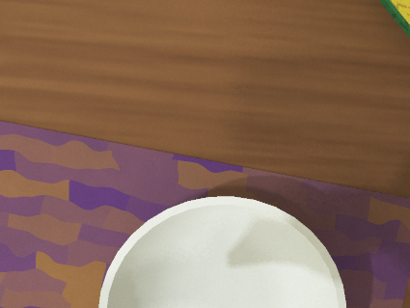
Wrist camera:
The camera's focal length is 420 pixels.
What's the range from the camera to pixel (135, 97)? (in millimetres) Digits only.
178
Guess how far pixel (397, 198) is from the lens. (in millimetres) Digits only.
174
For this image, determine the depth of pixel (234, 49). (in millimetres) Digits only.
175
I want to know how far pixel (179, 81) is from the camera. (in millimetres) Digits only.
177
